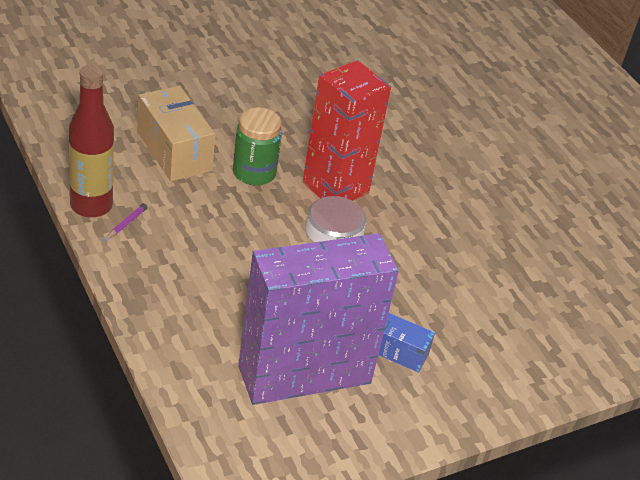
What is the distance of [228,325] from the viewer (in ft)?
5.27

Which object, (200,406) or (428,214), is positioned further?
(428,214)

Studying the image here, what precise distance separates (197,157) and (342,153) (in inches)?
8.74

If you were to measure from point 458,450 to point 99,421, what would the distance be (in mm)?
918

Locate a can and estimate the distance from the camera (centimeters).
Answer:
[334, 219], 172.9 centimeters

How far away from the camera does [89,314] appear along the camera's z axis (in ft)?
7.88

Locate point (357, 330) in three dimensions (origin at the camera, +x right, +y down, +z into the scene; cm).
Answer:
(4.5, 10.9, 147.6)

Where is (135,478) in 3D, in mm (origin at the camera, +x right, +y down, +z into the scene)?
(-324, 418, 2140)

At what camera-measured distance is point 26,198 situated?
2.62 m

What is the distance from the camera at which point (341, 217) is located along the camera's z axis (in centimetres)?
173.4

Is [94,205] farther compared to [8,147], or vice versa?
[8,147]

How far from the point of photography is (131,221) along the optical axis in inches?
67.54

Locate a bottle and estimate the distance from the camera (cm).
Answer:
(91,148), 163.2 cm

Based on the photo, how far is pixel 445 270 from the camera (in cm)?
173.3

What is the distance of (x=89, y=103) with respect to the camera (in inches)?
62.93

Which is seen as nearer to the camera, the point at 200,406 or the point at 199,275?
the point at 200,406

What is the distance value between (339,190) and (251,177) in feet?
0.43

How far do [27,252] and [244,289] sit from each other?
0.98 m

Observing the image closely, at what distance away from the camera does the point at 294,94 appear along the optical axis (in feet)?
6.52
